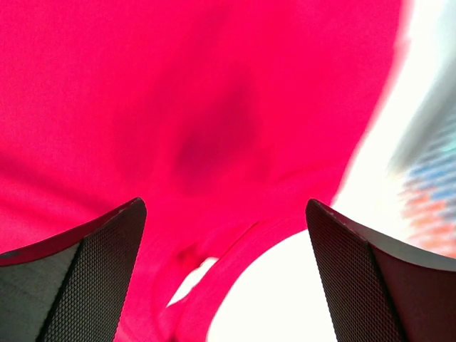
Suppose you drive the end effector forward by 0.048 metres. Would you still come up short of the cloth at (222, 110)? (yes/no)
yes

